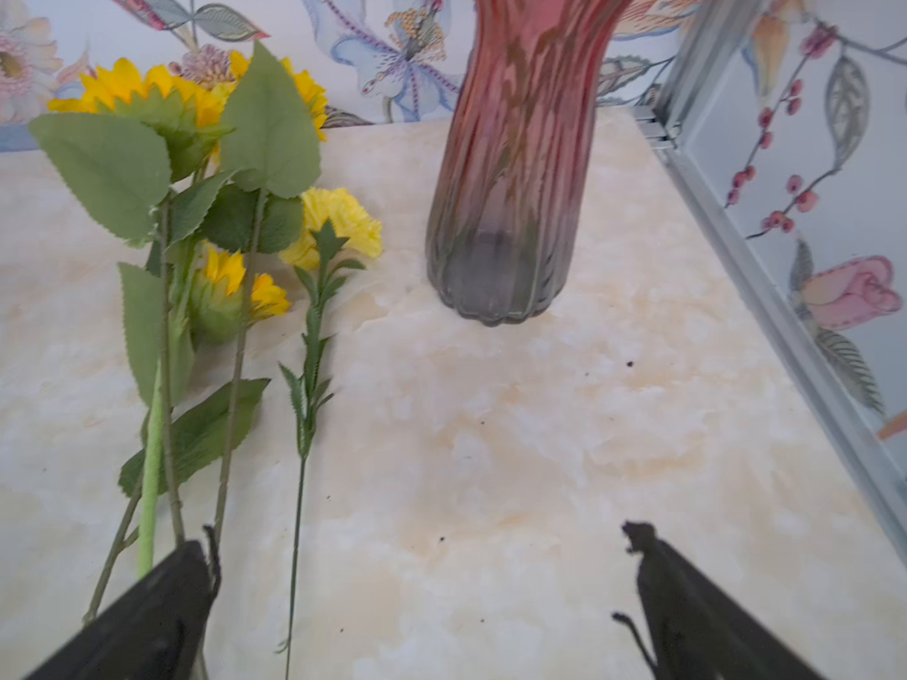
[request] If the yellow pompom flower located at (329, 205) and the stem located at (116, 547) were swept leftward together in the camera's view, which of the stem located at (116, 547) or the yellow pompom flower located at (329, 205) would be at the back, liable to be bumped from behind?
[reply] the yellow pompom flower
[request] Suppose the picture is spun 180°: on which side of the yellow pompom flower located at (329, 205) does the stem located at (116, 547) land, left or right?
[reply] right
[request] If pixel rows were numbered from the bottom of the photo upward, which of the yellow pompom flower located at (329, 205) or the stem located at (116, 547) would sit on a lower-numbered row?
[reply] the stem
